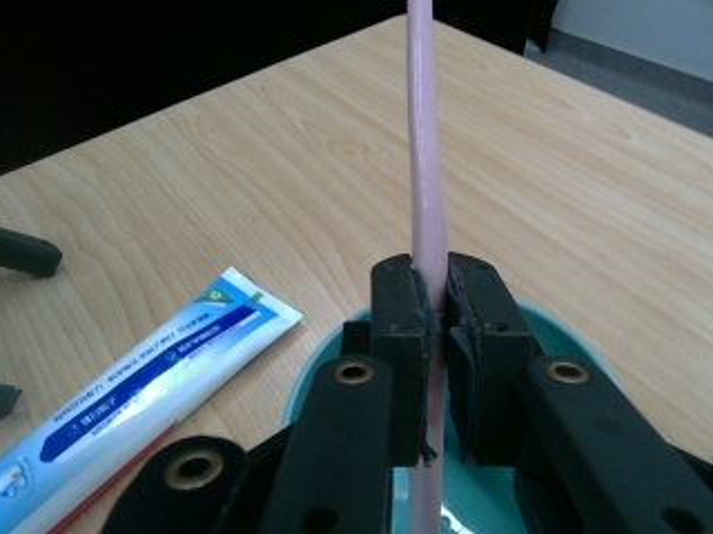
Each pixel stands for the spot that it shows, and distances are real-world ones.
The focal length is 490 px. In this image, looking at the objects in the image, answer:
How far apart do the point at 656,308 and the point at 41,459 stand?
291 mm

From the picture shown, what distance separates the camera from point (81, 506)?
206mm

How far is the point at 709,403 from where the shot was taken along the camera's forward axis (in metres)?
0.209

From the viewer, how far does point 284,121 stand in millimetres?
398

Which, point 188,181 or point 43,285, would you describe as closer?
point 43,285

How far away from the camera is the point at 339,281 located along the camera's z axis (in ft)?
0.921

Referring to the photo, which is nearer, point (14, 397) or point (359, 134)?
point (14, 397)

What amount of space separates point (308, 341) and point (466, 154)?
18.2 centimetres

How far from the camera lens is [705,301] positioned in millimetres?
244

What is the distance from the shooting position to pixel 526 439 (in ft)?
0.240

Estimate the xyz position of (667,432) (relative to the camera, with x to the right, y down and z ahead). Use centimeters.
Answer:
(13.6, 7.3, 20.3)

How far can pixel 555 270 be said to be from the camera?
0.268 metres

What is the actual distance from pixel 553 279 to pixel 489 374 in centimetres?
20.9

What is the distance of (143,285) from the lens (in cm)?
29.7

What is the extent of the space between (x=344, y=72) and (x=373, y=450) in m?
0.433

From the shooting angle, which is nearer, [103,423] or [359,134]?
[103,423]

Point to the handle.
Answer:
(428, 201)

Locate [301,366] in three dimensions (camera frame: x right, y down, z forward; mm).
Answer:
(-27, 50, 247)
